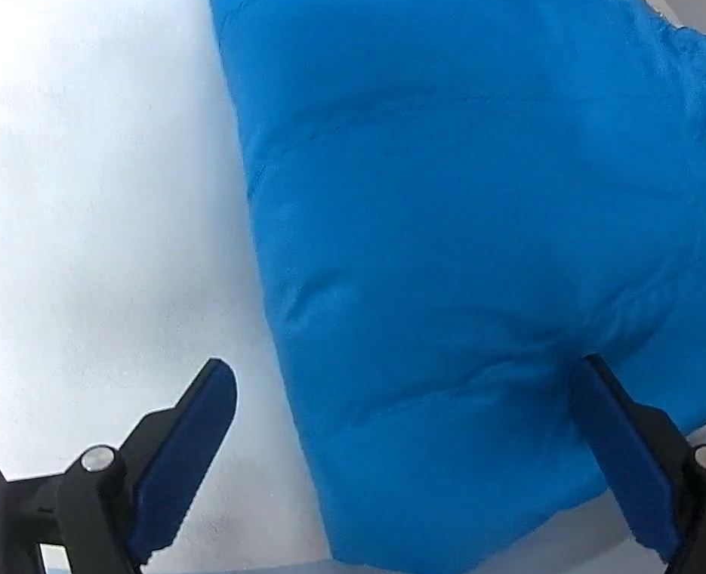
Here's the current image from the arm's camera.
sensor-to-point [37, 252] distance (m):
0.12
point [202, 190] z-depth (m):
0.15
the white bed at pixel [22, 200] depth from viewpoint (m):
0.12
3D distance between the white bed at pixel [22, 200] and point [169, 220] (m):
0.05
